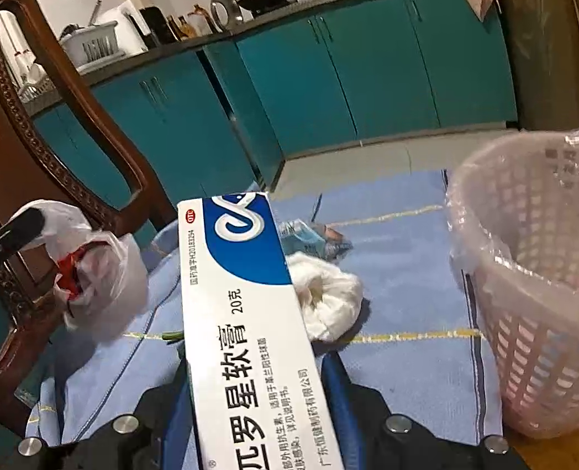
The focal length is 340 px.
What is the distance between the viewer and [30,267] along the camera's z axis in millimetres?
295

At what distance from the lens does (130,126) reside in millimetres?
884

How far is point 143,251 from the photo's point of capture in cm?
46.1

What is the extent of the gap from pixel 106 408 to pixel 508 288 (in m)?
0.346

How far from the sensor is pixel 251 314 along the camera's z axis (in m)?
0.114

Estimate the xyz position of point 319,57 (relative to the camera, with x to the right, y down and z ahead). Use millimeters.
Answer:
(149, -838, 1447)

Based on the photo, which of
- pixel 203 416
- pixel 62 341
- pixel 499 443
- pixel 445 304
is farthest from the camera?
pixel 62 341

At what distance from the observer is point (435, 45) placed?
125.1cm

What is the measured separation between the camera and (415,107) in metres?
1.468

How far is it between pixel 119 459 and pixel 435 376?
18.9 centimetres

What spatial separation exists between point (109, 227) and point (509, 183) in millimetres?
477

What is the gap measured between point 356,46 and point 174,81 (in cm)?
82.5

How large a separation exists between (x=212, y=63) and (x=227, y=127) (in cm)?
28.7

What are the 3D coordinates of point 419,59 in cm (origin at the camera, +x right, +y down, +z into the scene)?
(59.1, -80.6, 131.8)

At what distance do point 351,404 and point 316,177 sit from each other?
1522mm

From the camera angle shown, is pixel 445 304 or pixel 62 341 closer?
pixel 445 304

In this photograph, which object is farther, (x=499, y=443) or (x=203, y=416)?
(x=203, y=416)

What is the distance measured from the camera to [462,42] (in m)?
1.198

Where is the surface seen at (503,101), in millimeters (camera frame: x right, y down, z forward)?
(1013, -659, 1291)

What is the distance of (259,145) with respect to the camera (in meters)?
1.559

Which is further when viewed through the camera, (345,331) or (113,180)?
(113,180)

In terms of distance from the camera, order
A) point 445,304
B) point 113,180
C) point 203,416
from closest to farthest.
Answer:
point 203,416 < point 445,304 < point 113,180

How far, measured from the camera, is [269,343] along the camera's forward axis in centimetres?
10.7
